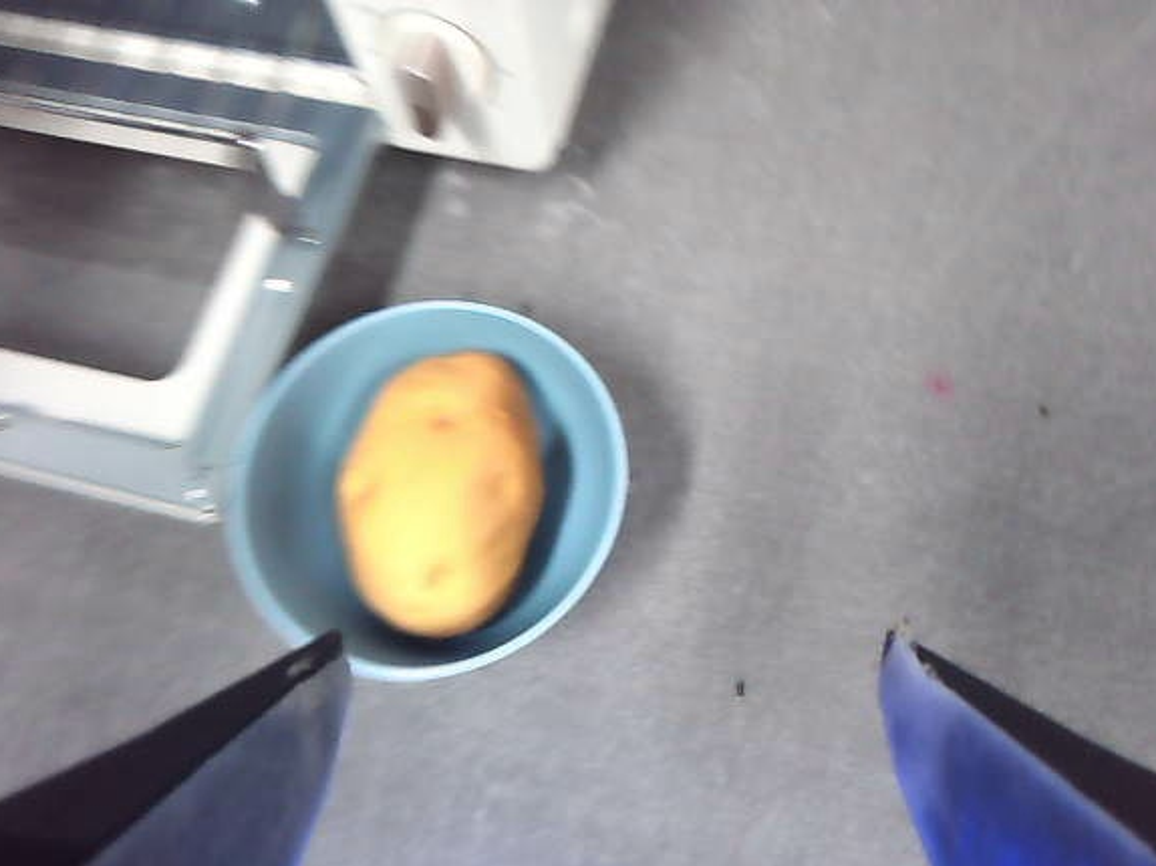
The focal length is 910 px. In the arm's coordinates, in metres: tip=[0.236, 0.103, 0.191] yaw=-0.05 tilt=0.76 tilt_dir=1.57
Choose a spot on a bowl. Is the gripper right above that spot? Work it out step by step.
Bowl: pixel (591, 472)
Spot straight below the gripper: (632, 763)
Error right in the picture ≈ -0.014 m
Error up in the picture ≈ 0.090 m
Picture right, in the arm's axes = (cos(yaw), sin(yaw)) = (cos(-0.05), sin(-0.05)) = (0.999, -0.050)
Picture up, in the arm's axes = (-sin(yaw), cos(yaw)) = (0.050, 0.999)
Move = error right · picture right + error up · picture up = -0.014 · (0.999, -0.050) + 0.090 · (0.050, 0.999) = (-0.009, 0.091) m
New position = tip + move = (0.236, 0.103) + (-0.009, 0.091) = (0.227, 0.194) m
Distance to move = √((-0.009)² + 0.091²) = 0.091 m
Lined up (within 0.02 m)? 0.091 ≥ 0.02, so no
